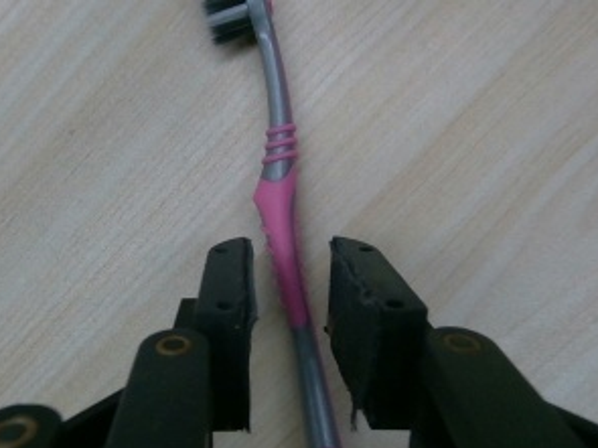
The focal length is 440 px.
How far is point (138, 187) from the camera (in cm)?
12.6
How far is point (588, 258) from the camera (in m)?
0.11
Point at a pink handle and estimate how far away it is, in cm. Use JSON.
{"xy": [274, 191], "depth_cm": 11.6}
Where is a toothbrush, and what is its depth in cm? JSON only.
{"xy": [238, 25], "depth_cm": 11.9}
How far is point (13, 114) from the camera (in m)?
0.13
